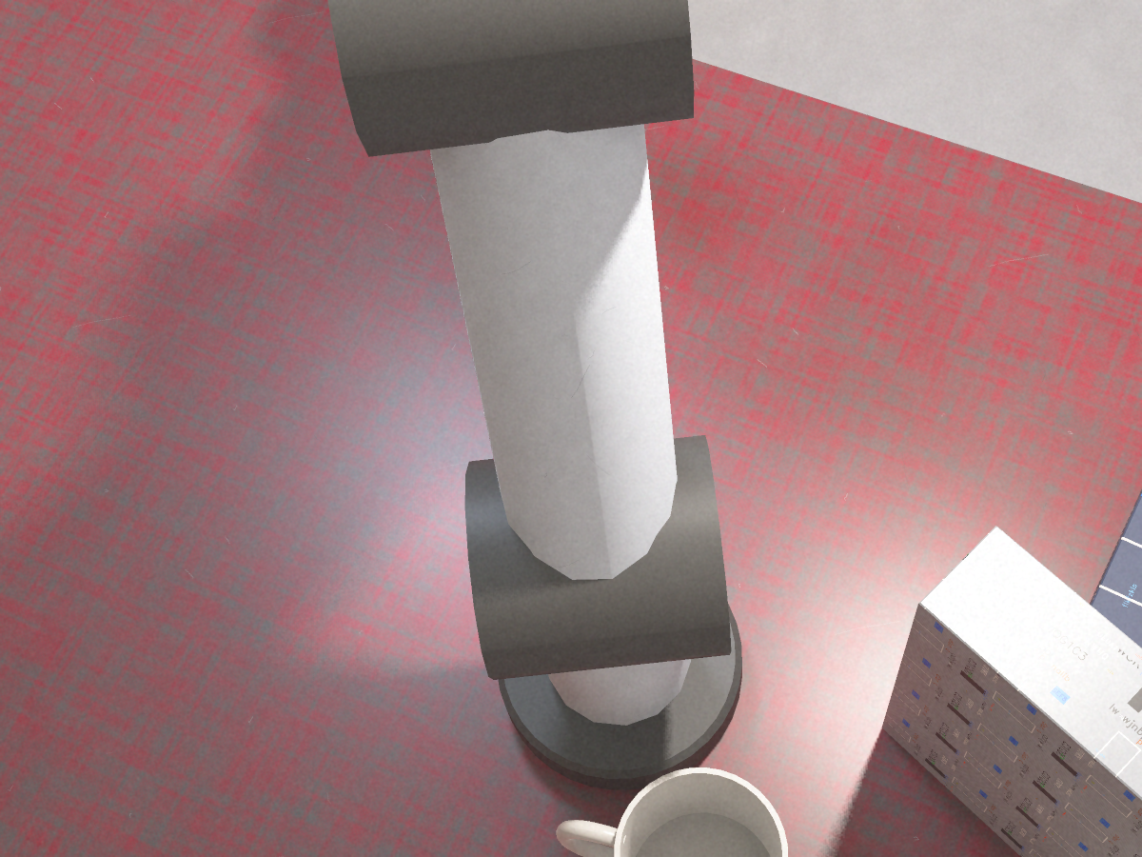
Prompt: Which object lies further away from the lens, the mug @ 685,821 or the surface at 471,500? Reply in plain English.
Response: From the camera's viewpoint, the farther of the mug @ 685,821 and the surface at 471,500 is the mug @ 685,821.

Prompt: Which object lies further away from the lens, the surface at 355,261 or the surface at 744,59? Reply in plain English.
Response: From the camera's viewpoint, the farther of the surface at 355,261 and the surface at 744,59 is the surface at 744,59.

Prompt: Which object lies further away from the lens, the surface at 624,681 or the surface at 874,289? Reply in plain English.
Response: From the camera's viewpoint, the farther of the surface at 624,681 and the surface at 874,289 is the surface at 874,289.

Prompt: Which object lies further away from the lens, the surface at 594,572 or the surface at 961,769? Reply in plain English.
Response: From the camera's viewpoint, the farther of the surface at 594,572 and the surface at 961,769 is the surface at 961,769.

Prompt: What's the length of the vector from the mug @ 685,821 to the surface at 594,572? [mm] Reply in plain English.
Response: The segment joining the mug @ 685,821 and the surface at 594,572 has a length of 250 mm.

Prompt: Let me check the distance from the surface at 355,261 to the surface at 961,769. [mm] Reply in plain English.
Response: The vector from the surface at 355,261 to the surface at 961,769 has a length of 523 mm.

